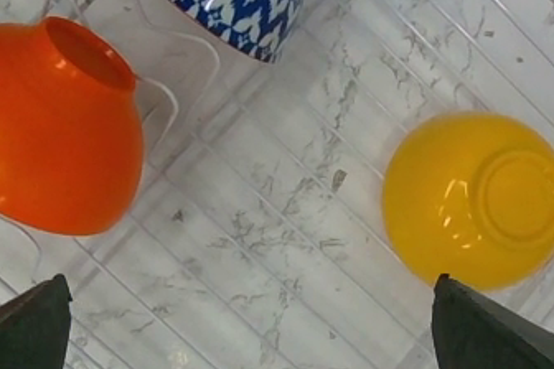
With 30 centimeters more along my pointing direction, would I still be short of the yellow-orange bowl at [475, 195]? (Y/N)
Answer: N
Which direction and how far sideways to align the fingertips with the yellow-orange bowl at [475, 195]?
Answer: right 11.6 centimeters
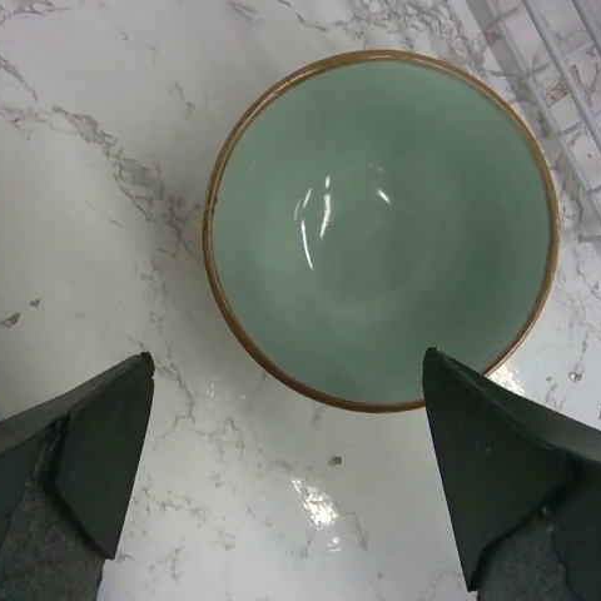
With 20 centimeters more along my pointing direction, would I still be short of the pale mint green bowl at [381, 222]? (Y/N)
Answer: N
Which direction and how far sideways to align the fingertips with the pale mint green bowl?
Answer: right 4.0 centimeters
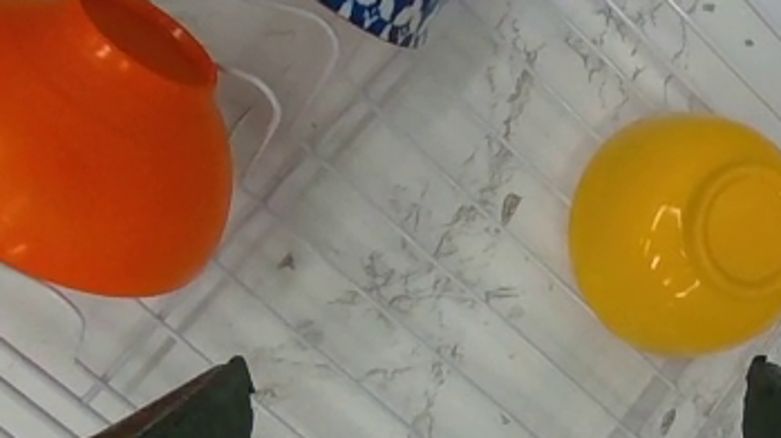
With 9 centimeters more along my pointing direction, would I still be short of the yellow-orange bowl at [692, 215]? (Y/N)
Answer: Y
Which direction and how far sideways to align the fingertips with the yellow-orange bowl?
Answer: right 7.5 centimeters
